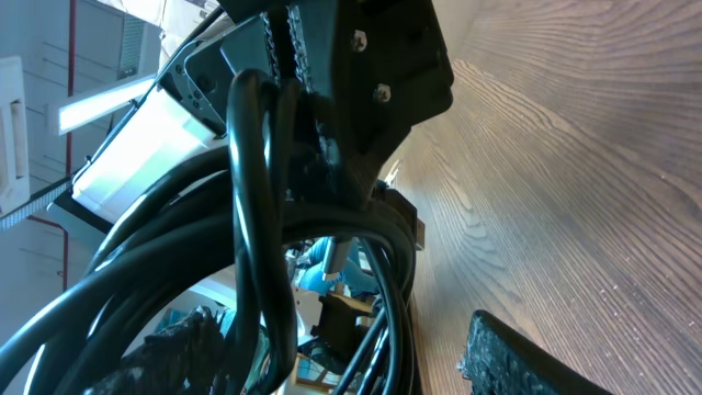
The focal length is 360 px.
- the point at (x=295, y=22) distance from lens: 11.5 cm
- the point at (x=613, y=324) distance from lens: 25.6 cm
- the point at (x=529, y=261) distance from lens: 36.2 cm
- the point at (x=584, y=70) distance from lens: 39.0 cm
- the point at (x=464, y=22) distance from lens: 83.3 cm
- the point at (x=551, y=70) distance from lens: 45.3 cm
